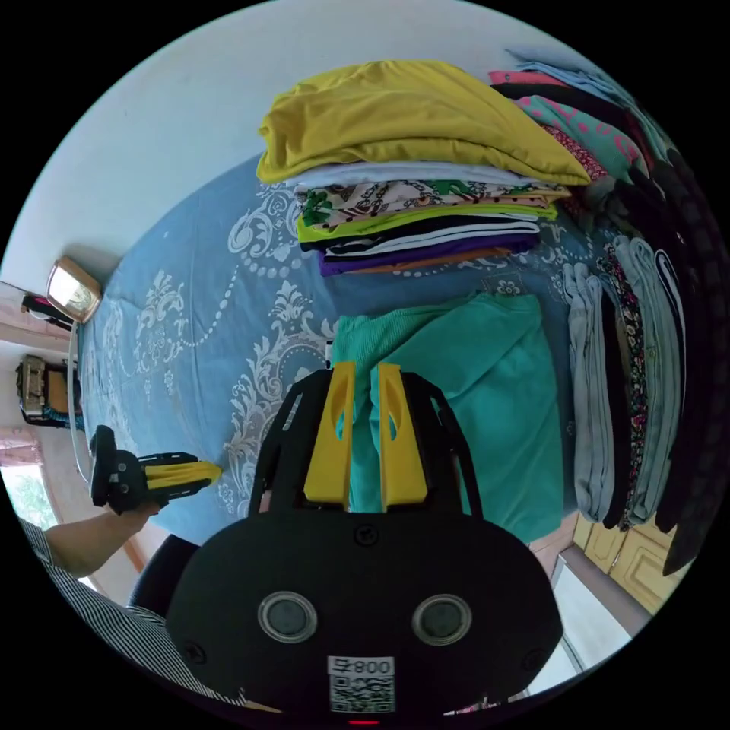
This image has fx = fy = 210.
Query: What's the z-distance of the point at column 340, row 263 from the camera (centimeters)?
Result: 31.2
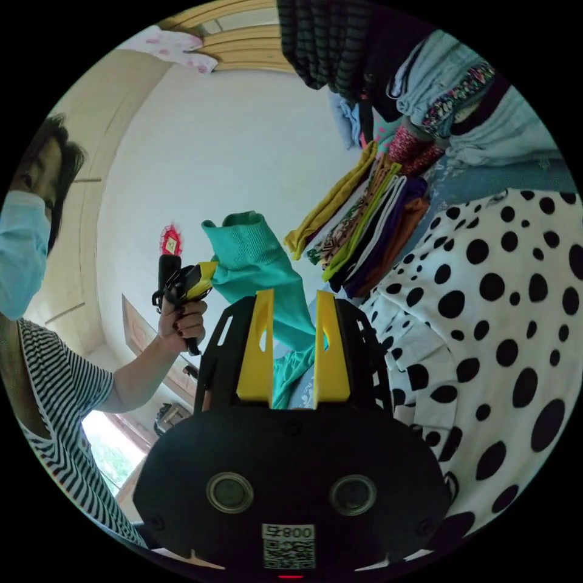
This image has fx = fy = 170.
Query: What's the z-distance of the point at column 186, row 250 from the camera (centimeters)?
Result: 140.7
